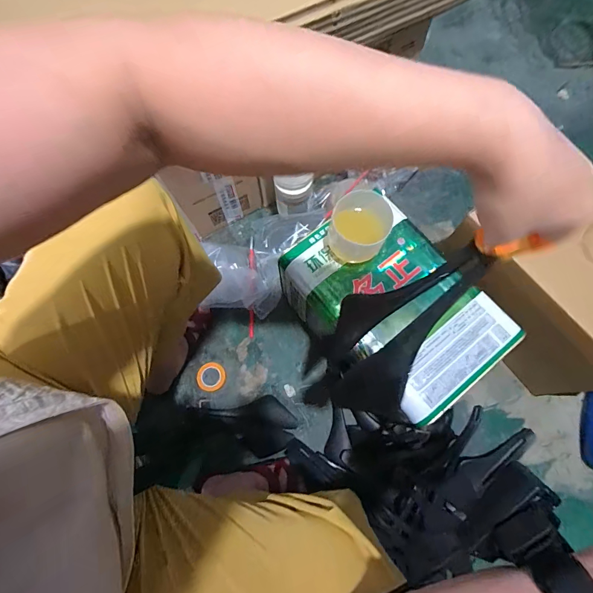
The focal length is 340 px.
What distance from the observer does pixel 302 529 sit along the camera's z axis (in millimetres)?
334

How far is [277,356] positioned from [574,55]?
4.070 ft

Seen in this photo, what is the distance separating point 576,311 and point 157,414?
2.614 ft

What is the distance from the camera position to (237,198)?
2.609ft

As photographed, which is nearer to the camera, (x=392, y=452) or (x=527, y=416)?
(x=392, y=452)

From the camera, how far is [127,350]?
434 mm

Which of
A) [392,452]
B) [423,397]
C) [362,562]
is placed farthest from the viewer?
[392,452]

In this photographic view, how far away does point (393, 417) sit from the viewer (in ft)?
2.211

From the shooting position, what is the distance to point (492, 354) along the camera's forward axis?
51.5cm

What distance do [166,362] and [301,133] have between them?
573 mm

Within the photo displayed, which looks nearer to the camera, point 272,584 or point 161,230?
point 272,584

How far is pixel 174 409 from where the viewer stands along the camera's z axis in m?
0.734

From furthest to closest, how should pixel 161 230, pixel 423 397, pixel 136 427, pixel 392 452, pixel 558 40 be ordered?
pixel 558 40
pixel 136 427
pixel 392 452
pixel 423 397
pixel 161 230

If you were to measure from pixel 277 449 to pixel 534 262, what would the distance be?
587 mm

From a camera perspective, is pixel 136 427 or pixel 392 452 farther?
pixel 136 427

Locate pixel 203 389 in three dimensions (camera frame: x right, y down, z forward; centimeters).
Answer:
(-20.0, 20.1, 73.3)

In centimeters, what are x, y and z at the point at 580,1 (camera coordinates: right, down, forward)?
(92.1, -95.9, 111.2)

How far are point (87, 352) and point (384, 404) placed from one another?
53.8 centimetres

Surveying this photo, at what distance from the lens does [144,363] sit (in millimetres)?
461

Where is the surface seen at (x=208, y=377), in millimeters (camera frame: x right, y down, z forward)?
(-195, 177, 748)

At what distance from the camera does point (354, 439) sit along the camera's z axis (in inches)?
26.86

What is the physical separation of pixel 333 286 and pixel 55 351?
15.35 inches

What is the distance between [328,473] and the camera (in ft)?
2.151
